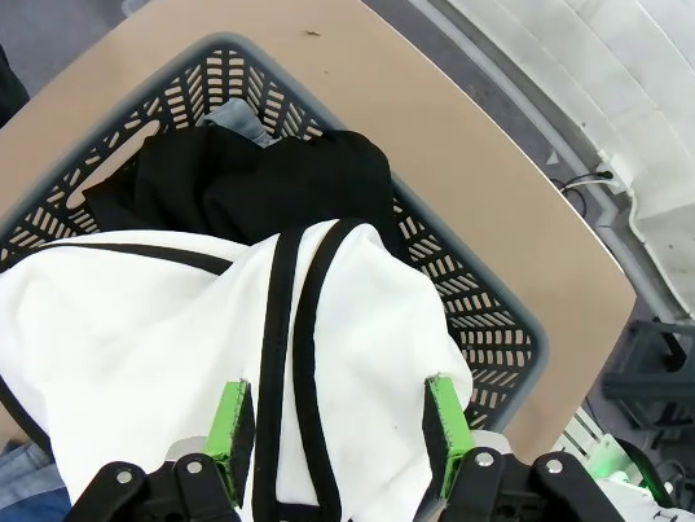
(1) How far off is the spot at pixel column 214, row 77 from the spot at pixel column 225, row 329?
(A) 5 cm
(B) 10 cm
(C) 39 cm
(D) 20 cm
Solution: D
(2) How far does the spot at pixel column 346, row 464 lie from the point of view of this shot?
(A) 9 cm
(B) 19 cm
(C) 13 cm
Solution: B
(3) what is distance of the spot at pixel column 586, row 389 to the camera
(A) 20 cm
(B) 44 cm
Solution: B
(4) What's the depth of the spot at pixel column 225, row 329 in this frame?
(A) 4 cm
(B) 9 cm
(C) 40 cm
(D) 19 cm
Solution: D
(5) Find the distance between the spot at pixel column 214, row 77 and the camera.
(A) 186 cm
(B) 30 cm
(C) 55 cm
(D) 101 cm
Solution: B
